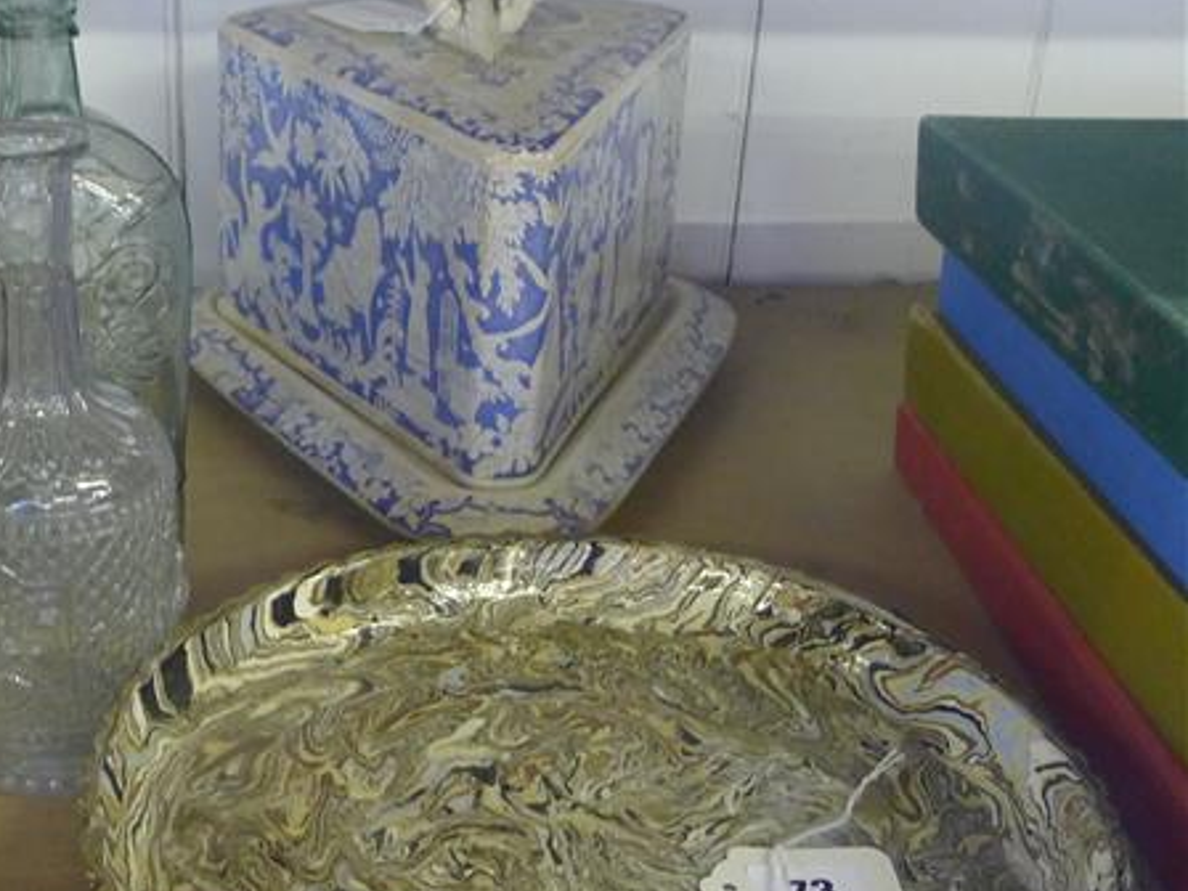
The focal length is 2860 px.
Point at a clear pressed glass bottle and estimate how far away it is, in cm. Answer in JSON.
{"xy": [35, 497], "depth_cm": 88.0}
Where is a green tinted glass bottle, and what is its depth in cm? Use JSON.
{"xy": [104, 216], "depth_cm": 98.9}
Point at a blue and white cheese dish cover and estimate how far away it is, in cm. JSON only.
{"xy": [452, 200], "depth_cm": 96.5}
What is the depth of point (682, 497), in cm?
106.4
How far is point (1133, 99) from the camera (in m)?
1.21
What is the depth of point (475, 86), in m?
0.99
